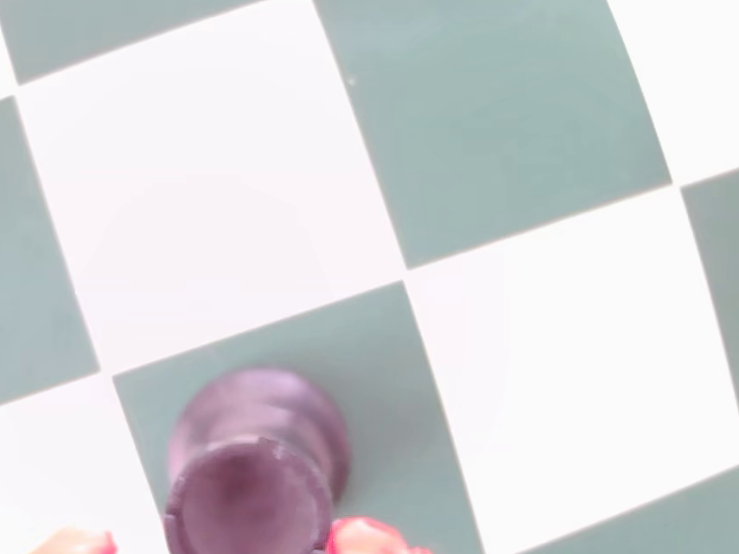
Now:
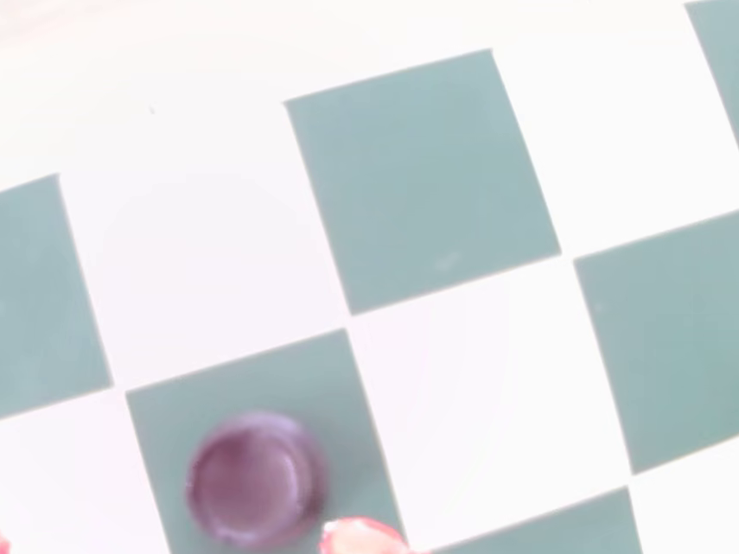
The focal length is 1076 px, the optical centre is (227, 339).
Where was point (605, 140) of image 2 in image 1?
out of view
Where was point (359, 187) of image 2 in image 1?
out of view
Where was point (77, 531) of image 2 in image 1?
out of view
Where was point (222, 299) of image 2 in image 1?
out of view
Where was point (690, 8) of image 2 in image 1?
out of view
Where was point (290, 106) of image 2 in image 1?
out of view
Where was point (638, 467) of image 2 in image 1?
out of view
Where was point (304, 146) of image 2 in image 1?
out of view
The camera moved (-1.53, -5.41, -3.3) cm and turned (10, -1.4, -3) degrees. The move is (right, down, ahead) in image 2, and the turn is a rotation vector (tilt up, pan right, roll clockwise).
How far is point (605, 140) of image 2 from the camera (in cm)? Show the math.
In image 1: out of view, so can't triangulate
Estimated depth: about 16.8 cm
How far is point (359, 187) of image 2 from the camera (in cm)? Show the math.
In image 1: out of view, so can't triangulate
Estimated depth: about 17.1 cm
